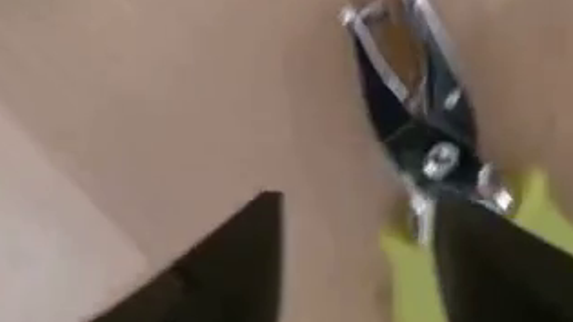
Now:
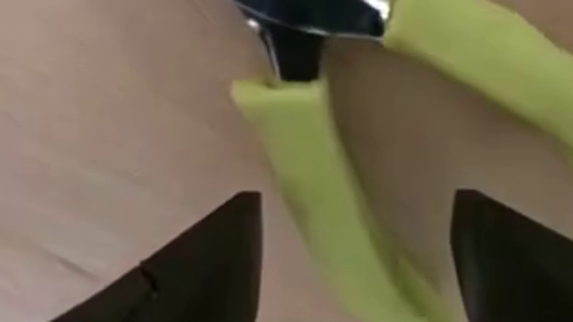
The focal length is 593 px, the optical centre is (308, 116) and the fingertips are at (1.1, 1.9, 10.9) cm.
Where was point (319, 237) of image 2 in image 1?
out of view
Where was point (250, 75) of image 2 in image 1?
[394, 233]
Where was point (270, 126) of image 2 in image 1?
[399, 270]
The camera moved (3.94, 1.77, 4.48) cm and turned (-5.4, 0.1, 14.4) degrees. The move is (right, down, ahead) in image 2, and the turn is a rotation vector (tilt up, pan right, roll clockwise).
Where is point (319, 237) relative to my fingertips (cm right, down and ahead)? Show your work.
In image 1: out of view, so can't triangulate
Estimated depth ≈ 11.0 cm
Right of the camera = (x − centre x) × depth / focal length = (319 − 308) × 11.0 / 593 = 0.2 cm
Down from the camera = (y − centre y) × depth / focal length = (237 − 116) × 11.0 / 593 = 2.2 cm
Offset = (right, down, depth) − fingertips = (0.2, 2.2, 11.0) − (1.1, 1.9, 10.9) = (-0.9, 0.3, 0.1) cm
Is that point where the fingertips would close? yes
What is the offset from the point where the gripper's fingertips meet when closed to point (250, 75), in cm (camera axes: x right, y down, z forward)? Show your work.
In image 1: (394, 233)
Lens distortion: small
With the camera's turn undone = (394, 233) rotated by (5.4, -0.1, -14.4) degrees = (411, 152)
Parallax in x = 411 − 250 = 161 px
Pixels from centre = 411 − 308 = 103 px
Depth = (focal length × move right − pixels from centre × move ahead) / parallax = (593 × 3.94 − 103 × 4.48) / 161 = (2336.42 − 461.44) / 161 = 1874.98 / 161 = 11.6 cm
Right of the camera = (x − centre x) × depth / focal length = (250 − 308) × 11.6 / 593 = -1.1 cm
Down from the camera = (y − centre y) × depth / focal length = (75 − 116) × 11.6 / 593 = -0.8 cm
Offset = (right, down, depth) − fingertips = (-1.1, -0.8, 11.6) − (1.1, 1.9, 10.9) = (-2.2, -2.7, 0.7) cm
Is that point where the fingertips would close? no
